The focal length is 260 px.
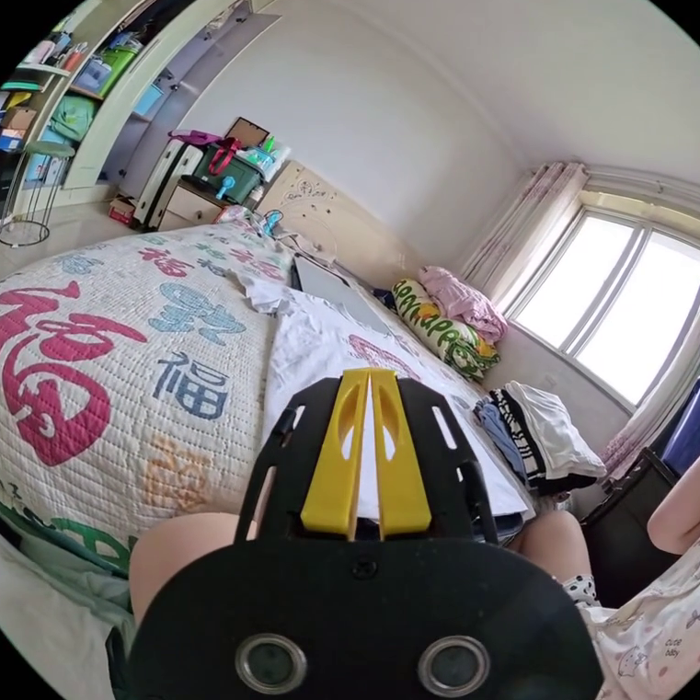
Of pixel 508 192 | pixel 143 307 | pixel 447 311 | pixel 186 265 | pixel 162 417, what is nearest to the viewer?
pixel 162 417

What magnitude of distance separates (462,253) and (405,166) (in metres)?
1.367

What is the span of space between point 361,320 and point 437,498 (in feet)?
3.852

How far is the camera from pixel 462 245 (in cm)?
315.7

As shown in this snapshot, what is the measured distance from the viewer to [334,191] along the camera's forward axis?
8.481 ft

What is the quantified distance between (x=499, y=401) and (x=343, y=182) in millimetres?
2726

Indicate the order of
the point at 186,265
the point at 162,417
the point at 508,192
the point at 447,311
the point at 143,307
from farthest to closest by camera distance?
the point at 508,192 → the point at 447,311 → the point at 186,265 → the point at 143,307 → the point at 162,417

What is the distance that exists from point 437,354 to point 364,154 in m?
2.354

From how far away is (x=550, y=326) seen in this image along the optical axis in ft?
7.341

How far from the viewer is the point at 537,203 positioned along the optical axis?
2329mm

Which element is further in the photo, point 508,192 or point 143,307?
point 508,192

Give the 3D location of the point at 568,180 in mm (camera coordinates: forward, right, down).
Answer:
(1993, 2526, -2094)

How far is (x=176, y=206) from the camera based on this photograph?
1.810 metres

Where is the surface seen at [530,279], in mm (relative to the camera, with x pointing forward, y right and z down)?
(2523, 2094, -869)

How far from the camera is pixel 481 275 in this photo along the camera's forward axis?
2778 millimetres

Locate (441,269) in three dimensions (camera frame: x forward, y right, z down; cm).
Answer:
(260.6, 96.5, -88.2)

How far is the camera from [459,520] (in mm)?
55

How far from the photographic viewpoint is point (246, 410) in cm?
33.3

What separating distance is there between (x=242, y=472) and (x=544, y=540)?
0.850 metres

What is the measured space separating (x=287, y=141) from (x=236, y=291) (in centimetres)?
265.0

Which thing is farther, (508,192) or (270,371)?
(508,192)

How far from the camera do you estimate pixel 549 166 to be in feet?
7.518
